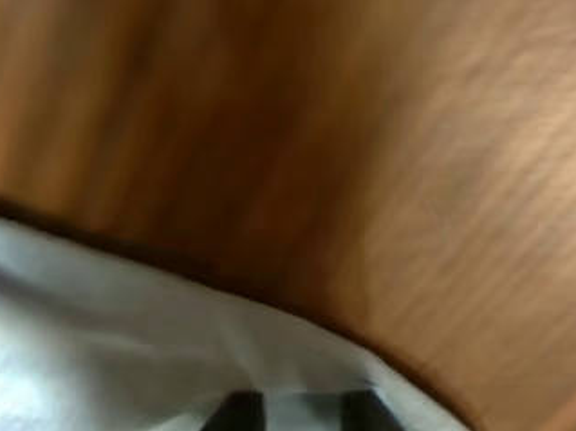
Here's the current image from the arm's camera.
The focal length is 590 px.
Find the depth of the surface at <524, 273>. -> 0.081 meters.
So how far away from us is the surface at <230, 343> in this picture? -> 0.083 meters.
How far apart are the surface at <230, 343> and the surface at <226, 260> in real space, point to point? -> 0.012 meters.
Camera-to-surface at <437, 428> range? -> 0.098 meters.
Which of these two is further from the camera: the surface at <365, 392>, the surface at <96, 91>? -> The surface at <365, 392>.
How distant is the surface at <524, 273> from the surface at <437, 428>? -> 0.033 meters.
